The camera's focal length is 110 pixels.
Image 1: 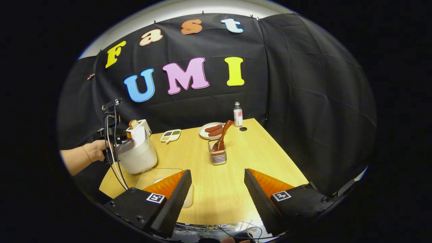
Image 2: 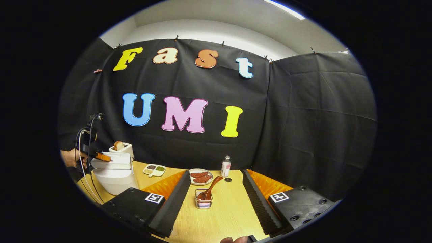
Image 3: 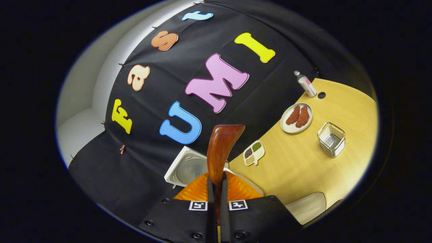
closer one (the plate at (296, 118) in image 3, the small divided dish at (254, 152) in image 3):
The plate
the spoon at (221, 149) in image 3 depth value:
10.5 cm
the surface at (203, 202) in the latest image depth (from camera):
6.5 cm
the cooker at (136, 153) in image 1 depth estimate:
40.0 cm
